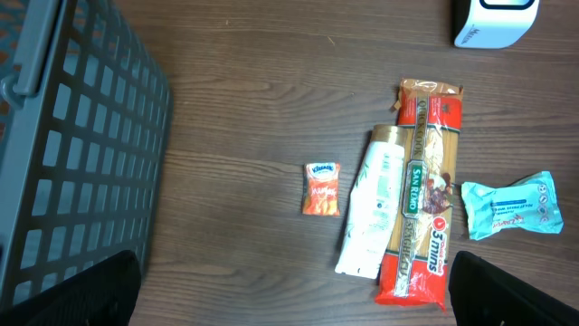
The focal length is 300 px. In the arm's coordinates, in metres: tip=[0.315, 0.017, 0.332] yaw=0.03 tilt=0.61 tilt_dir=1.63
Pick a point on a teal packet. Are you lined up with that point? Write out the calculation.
Teal packet: pixel (519, 205)
Going straight down, the gripper lands at: (294, 222)
Error right in the picture ≈ 0.311 m
Error up in the picture ≈ 0.026 m
Picture right, in the arm's axes = (cos(yaw), sin(yaw)) = (cos(0.03), sin(0.03)) = (1.000, 0.030)
Picture up, in the arm's axes = (-sin(yaw), cos(yaw)) = (-0.030, 1.000)
Move = error right × picture right + error up × picture up = 0.311 × (1.000, 0.030) + 0.026 × (-0.030, 1.000) = (0.310, 0.035) m
Target = tip + move = (0.315, 0.017) + (0.310, 0.035) = (0.625, 0.052) m
Length of the move = √(0.310² + 0.035²) = 0.312 m
Lined up (within 0.02 m)? 0.312 ≥ 0.02, so no
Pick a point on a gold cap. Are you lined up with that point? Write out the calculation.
Gold cap: pixel (389, 134)
Going straight down, the gripper lands at: (294, 222)
Error right in the picture ≈ 0.129 m
Error up in the picture ≈ 0.120 m
Picture right, in the arm's axes = (cos(yaw), sin(yaw)) = (cos(0.03), sin(0.03)) = (1.000, 0.030)
Picture up, in the arm's axes = (-sin(yaw), cos(yaw)) = (-0.030, 1.000)
Move = error right × picture right + error up × picture up = 0.129 × (1.000, 0.030) + 0.120 × (-0.030, 1.000) = (0.125, 0.124) m
Target = tip + move = (0.315, 0.017) + (0.125, 0.124) = (0.440, 0.141) m
Length of the move = √(0.125² + 0.124²) = 0.176 m
Lined up (within 0.02 m)? 0.176 ≥ 0.02, so no
